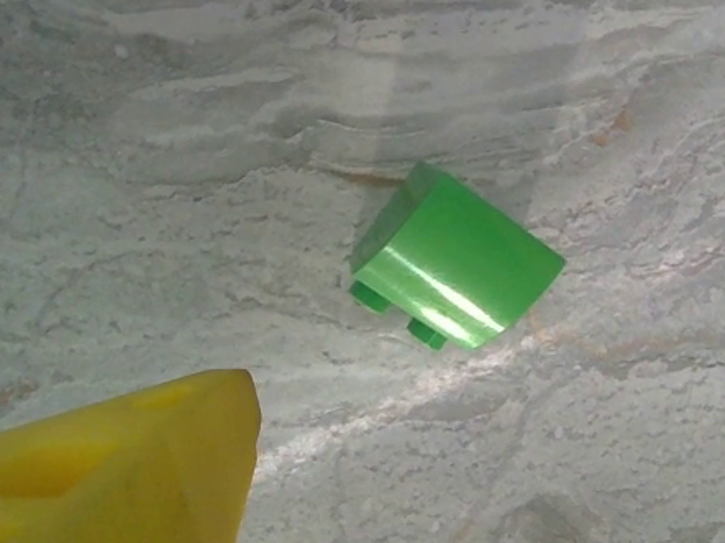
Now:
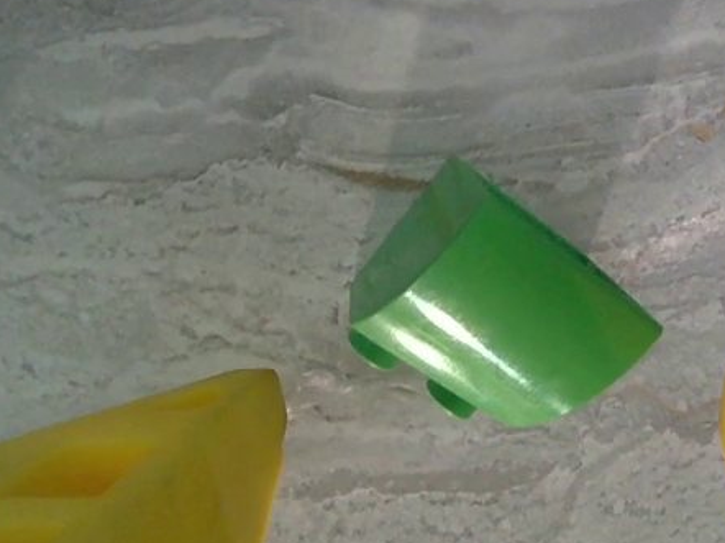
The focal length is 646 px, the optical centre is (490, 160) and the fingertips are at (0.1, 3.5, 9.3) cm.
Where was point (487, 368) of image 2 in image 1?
[447, 299]
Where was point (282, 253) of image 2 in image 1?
[300, 235]
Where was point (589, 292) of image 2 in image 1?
[516, 240]
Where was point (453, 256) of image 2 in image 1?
[420, 217]
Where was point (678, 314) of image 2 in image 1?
[593, 276]
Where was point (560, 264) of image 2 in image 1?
[494, 223]
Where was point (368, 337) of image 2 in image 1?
[363, 284]
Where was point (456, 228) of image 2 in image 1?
[420, 200]
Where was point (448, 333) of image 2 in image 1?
[417, 275]
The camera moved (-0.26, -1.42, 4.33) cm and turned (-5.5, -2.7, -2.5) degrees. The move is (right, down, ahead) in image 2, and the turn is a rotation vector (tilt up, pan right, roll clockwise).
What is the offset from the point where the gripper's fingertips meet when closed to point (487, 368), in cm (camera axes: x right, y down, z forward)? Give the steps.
Same point in image 1: (447, 299)
Lens distortion: small
With the camera's turn undone = (447, 299) rotated by (5.5, 2.7, 2.5) degrees = (473, 234)
Disparity in y = 234 - 368 = -134 px
Pixels from centre = 234 - 160 = 74 px
Depth = (focal length × move down - pixels from centre × move ahead) / disparity = (646 × (-1.42) - 74 × 4.33) / (-134) = (-917.32 - 320.42) / (-134) = -1237.74 / (-134) = 9.2 cm
Right of the camera = (x - centre x) × depth / focal length = (487 - 490) × 9.2 / 646 = 0.0 cm
Down from the camera = (y - centre y) × depth / focal length = (368 - 160) × 9.2 / 646 = 3.0 cm
Offset = (right, down, depth) - fingertips = (0.0, 3.0, 9.2) - (0.1, 3.5, 9.3) = (-0.1, -0.5, -0.1) cm
Between the fingers? yes
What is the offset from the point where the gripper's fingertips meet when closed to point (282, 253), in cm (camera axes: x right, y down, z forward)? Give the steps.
Same point in image 1: (300, 235)
Lens distortion: small
With the camera's turn undone = (300, 235) rotated by (5.5, 2.7, 2.5) degrees = (332, 165)
Disparity in y = 165 - 253 = -88 px
Pixels from centre = 165 - 160 = 5 px
Depth = (focal length × move down - pixels from centre × move ahead) / disparity = (646 × (-1.42) - 5 × 4.33) / (-88) = (-917.32 - 21.65) / (-88) = -938.97 / (-88) = 10.7 cm
Right of the camera = (x - centre x) × depth / focal length = (282 - 490) × 10.7 / 646 = -3.4 cm
Down from the camera = (y - centre y) × depth / focal length = (253 - 160) × 10.7 / 646 = 1.5 cm
Offset = (right, down, depth) - fingertips = (-3.4, 1.5, 10.7) - (0.1, 3.5, 9.3) = (-3.5, -2.0, 1.4) cm
Between the fingers? no
